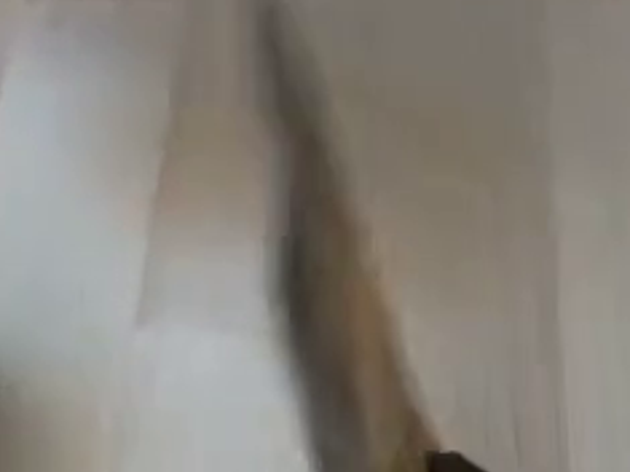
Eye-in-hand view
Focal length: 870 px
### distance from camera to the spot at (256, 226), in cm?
20.5

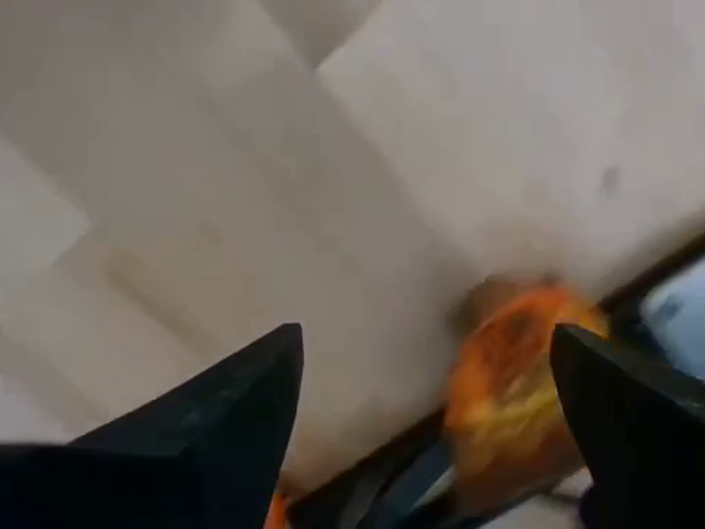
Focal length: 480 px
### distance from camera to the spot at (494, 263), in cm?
24.9

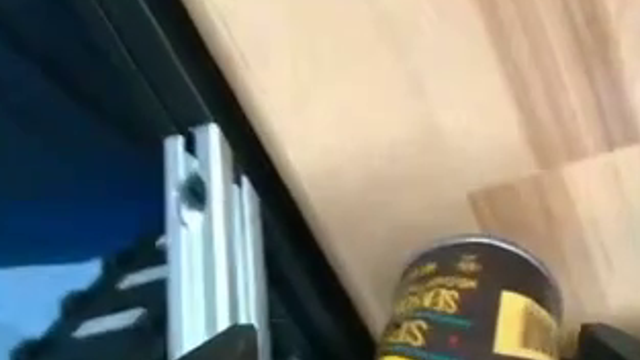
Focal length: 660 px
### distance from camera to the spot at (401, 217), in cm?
18.8

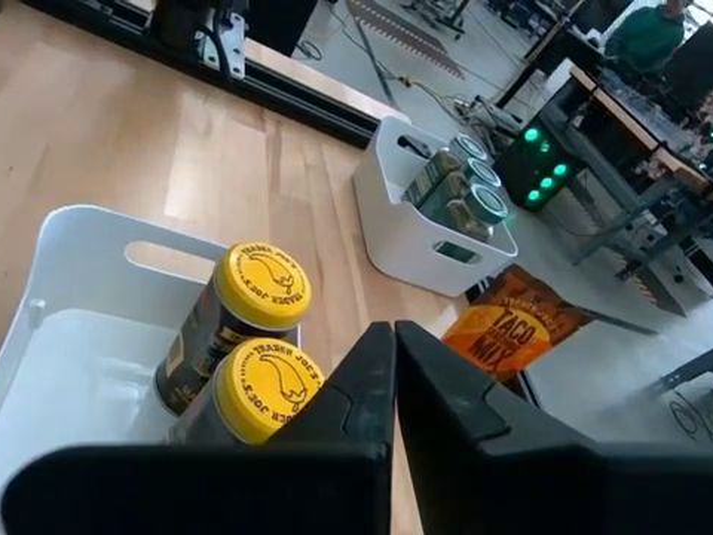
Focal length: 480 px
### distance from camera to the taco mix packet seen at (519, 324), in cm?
40.0

